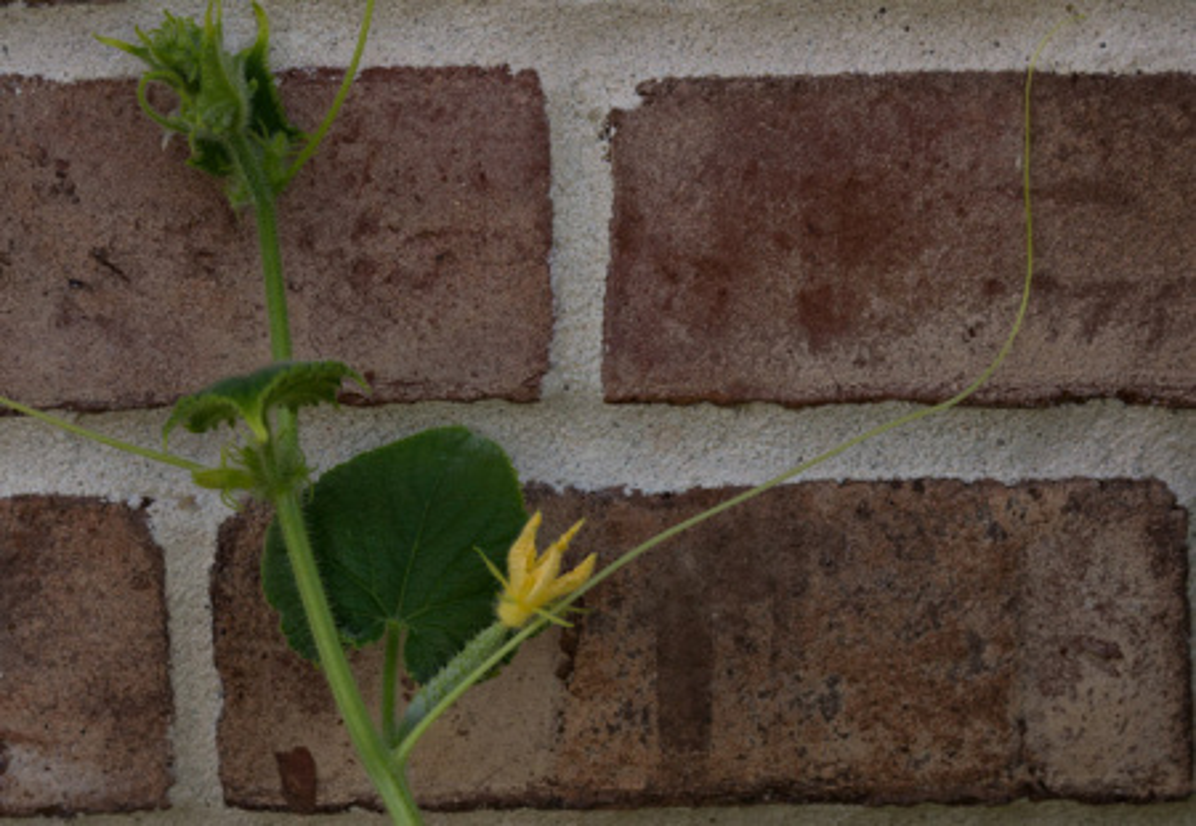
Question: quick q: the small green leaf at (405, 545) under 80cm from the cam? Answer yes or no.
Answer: yes

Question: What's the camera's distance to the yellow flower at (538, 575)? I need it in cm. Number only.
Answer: 36.6

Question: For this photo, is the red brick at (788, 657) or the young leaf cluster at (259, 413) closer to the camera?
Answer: young leaf cluster

